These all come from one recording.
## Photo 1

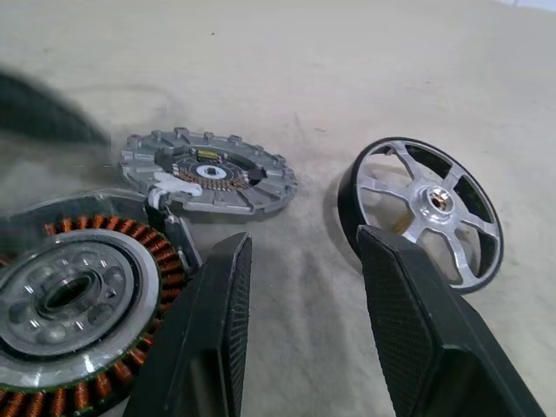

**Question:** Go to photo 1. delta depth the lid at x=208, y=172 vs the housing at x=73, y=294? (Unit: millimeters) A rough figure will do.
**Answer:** 59

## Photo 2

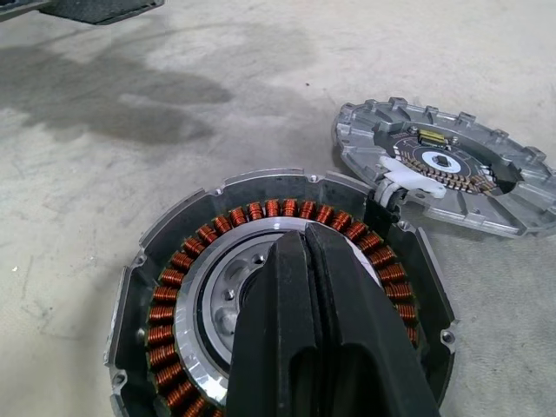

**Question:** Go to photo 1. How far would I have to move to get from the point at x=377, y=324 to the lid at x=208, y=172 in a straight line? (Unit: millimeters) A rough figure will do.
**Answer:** 112

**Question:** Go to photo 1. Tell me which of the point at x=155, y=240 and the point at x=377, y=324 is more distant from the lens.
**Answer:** point at x=155, y=240

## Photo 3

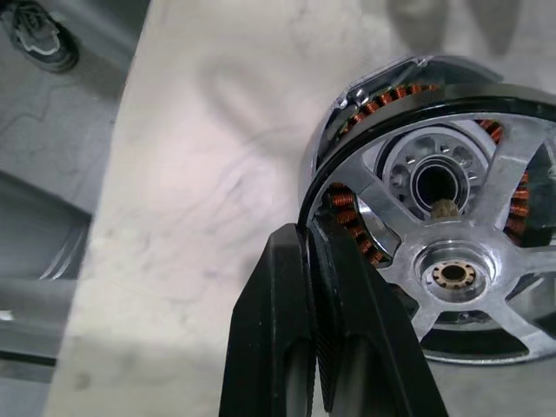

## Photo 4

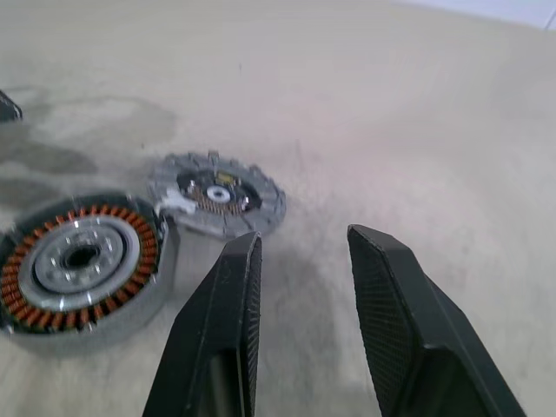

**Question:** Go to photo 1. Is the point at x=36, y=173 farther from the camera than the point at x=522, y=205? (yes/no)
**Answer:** No

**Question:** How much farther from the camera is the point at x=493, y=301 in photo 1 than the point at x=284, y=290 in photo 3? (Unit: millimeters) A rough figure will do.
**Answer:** 92

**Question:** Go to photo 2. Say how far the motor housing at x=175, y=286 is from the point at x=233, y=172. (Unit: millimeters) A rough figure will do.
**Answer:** 65

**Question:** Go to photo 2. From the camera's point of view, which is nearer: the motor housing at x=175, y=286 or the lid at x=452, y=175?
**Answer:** motor housing

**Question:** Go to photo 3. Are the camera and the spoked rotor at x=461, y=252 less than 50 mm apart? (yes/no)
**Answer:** No

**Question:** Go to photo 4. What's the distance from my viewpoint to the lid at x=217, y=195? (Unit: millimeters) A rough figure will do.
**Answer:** 200

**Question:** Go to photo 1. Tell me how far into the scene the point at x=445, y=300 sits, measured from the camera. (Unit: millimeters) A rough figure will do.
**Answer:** 63

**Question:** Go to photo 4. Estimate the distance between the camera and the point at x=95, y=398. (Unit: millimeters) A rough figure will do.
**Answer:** 133

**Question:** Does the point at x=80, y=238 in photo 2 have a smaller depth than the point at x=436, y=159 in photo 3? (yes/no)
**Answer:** No

